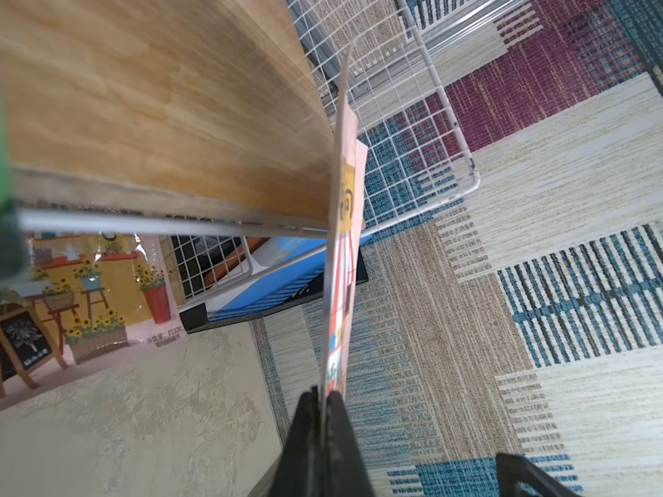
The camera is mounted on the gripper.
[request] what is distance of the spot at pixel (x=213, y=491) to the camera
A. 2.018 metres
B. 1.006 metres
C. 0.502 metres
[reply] C.
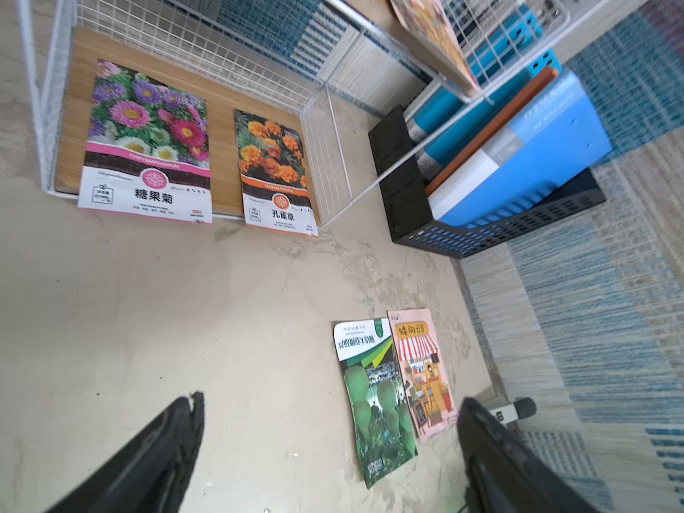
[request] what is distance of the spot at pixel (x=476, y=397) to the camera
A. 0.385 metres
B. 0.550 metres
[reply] B.
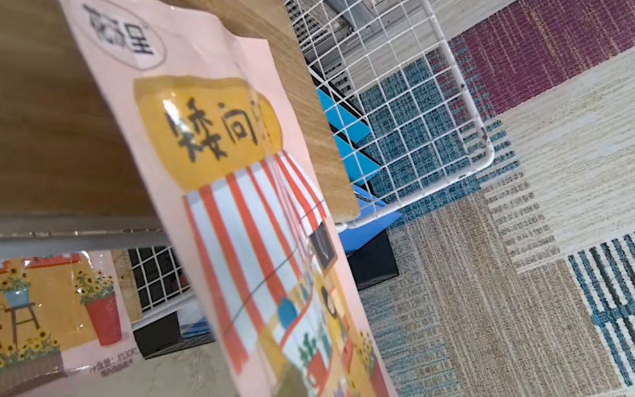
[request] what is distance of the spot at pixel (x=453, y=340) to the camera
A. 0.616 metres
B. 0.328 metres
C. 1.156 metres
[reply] A.
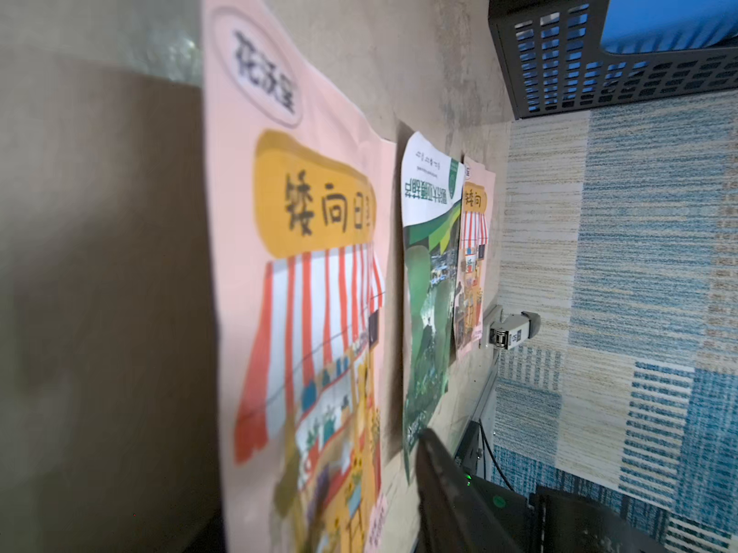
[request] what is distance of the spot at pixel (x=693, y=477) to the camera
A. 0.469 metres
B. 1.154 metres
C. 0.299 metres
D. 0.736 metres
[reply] A.
